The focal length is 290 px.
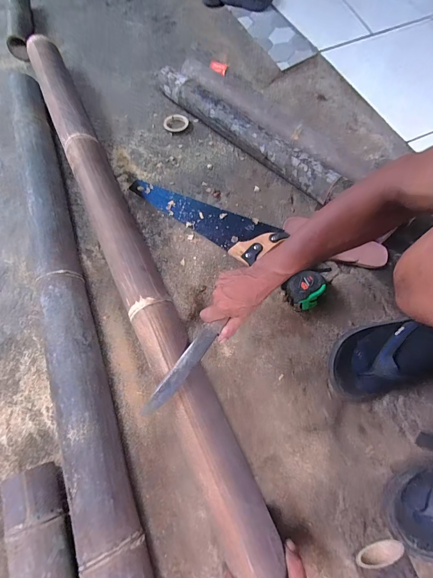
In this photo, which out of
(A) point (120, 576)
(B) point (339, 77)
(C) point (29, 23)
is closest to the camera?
(A) point (120, 576)

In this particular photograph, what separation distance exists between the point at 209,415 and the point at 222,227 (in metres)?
0.41

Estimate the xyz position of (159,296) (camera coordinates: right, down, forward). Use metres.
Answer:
(-0.103, 0.014, 0.532)

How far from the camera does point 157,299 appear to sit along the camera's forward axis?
0.53 metres

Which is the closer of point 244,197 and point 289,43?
point 244,197

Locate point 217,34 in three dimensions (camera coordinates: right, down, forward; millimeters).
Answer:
(5, -800, 934)

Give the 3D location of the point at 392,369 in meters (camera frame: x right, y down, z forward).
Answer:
(0.314, 0.144, 0.500)

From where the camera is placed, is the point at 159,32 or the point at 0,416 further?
the point at 159,32

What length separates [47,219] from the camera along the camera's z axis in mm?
596

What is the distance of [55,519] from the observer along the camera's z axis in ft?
1.42

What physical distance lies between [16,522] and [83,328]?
285 millimetres

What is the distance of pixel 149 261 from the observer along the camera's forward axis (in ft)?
1.93

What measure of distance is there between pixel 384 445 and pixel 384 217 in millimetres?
405

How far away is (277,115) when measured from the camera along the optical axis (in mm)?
742

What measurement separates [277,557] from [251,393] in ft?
0.76

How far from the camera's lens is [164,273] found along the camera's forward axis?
2.155 ft

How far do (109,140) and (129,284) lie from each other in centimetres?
49.7

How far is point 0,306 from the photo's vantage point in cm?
63.6

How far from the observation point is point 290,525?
0.45 m

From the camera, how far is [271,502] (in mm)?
467

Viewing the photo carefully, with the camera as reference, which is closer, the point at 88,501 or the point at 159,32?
the point at 88,501

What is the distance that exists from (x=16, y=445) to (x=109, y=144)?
0.73m

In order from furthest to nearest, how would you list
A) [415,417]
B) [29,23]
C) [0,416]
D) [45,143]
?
[29,23], [45,143], [0,416], [415,417]
